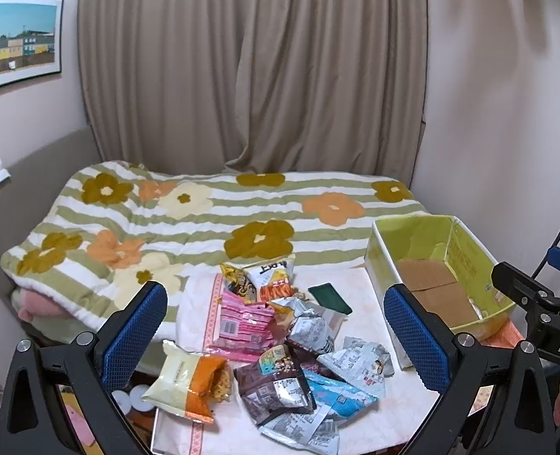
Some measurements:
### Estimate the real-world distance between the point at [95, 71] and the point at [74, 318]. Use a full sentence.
In the real scene, the point at [95, 71] and the point at [74, 318] are separated by 144.7 centimeters, point to point.

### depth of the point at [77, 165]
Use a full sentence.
In camera coordinates, the point at [77, 165] has a depth of 112.8 centimeters.

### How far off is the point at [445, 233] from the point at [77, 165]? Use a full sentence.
The direct distance between the point at [77, 165] and the point at [445, 233] works out to 174.1 centimeters.

